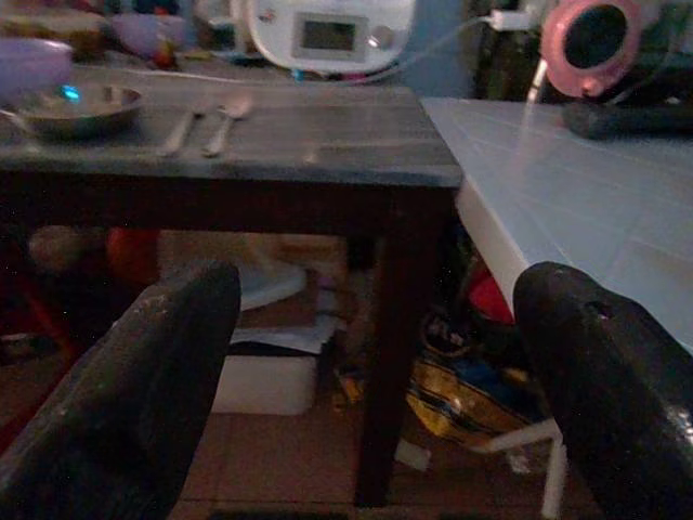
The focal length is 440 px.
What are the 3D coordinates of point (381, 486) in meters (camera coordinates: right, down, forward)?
(0.058, 0.416, 0.805)

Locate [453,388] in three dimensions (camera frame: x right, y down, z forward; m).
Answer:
(0.211, 0.263, 0.902)

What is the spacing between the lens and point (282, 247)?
1.047 meters

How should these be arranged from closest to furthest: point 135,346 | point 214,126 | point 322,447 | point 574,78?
point 135,346, point 214,126, point 574,78, point 322,447

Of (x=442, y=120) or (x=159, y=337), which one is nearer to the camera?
(x=159, y=337)

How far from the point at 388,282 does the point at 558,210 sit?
0.211 metres

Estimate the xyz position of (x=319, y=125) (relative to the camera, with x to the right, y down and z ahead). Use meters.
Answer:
(-0.036, -0.161, 0.527)

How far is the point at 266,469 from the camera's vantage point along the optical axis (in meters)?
0.874

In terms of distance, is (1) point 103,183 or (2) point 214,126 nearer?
(1) point 103,183

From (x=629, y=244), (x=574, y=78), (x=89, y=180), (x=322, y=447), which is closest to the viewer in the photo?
(x=629, y=244)

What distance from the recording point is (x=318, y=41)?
2.291 feet

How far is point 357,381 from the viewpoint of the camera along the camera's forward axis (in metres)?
1.019

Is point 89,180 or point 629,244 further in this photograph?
point 89,180

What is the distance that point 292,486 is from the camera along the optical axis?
0.849m

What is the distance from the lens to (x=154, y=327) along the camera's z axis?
0.067m

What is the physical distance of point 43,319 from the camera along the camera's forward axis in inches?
36.57

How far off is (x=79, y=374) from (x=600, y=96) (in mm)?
775

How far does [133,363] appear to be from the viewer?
2.41 inches

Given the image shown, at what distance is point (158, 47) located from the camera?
76.6cm

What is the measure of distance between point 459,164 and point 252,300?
1.901ft

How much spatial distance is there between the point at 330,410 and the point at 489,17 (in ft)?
2.796

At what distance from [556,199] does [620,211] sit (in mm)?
52

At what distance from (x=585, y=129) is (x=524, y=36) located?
0.924ft
